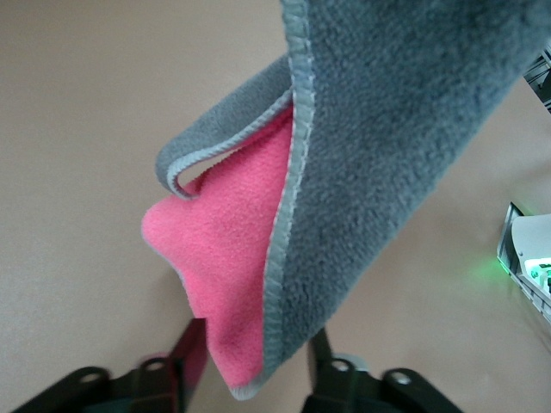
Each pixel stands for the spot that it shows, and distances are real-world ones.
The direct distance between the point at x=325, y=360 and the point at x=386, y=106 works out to 91 millimeters.
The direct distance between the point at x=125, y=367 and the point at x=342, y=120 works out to 320 millimeters.
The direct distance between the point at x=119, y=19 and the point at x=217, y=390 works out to 457 millimeters.
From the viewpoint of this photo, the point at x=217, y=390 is 349 millimeters away.
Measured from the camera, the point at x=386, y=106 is 106 millimeters away.
